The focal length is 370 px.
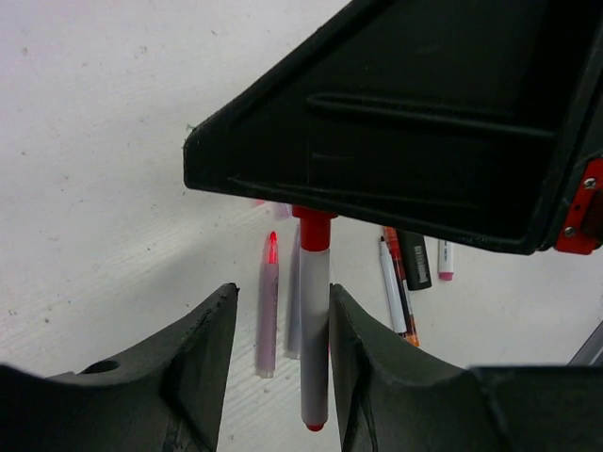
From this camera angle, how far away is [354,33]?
0.076 metres

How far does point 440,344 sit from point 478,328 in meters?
0.051

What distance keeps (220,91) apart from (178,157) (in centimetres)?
6.7

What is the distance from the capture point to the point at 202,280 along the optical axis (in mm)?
260

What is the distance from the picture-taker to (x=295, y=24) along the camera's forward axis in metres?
0.337

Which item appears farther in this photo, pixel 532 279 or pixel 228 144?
pixel 532 279

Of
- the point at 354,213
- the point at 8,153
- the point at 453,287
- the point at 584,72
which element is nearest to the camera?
the point at 584,72

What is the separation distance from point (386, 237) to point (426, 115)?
0.256 metres

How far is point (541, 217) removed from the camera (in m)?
0.073

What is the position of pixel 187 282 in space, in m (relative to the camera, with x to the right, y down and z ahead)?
(-0.083, 0.037, 0.256)

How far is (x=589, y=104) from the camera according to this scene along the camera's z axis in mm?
66

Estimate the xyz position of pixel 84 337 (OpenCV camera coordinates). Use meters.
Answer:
(-0.138, 0.067, 0.224)

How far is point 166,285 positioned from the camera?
249mm

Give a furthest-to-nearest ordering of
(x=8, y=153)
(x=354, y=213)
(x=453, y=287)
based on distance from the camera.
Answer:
(x=453, y=287) → (x=8, y=153) → (x=354, y=213)

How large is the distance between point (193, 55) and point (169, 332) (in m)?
0.262

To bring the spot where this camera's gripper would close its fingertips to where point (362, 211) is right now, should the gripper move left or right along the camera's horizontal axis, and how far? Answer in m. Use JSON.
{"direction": "right", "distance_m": 0.021}

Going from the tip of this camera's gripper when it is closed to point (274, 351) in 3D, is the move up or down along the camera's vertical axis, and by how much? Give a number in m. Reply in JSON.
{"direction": "down", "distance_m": 0.066}

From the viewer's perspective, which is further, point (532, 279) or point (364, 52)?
point (532, 279)

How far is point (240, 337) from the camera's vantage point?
263mm

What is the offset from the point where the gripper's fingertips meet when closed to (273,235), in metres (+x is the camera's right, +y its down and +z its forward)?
(-0.018, -0.019, 0.138)

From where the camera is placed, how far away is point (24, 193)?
22.6cm

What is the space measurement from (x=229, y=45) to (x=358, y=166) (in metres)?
0.271

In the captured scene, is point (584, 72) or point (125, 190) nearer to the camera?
point (584, 72)

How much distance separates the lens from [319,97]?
81 millimetres

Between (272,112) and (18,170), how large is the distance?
0.224m

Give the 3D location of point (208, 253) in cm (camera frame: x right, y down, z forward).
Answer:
(-7.1, 1.8, 26.5)

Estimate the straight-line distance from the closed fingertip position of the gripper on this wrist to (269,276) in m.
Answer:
0.131
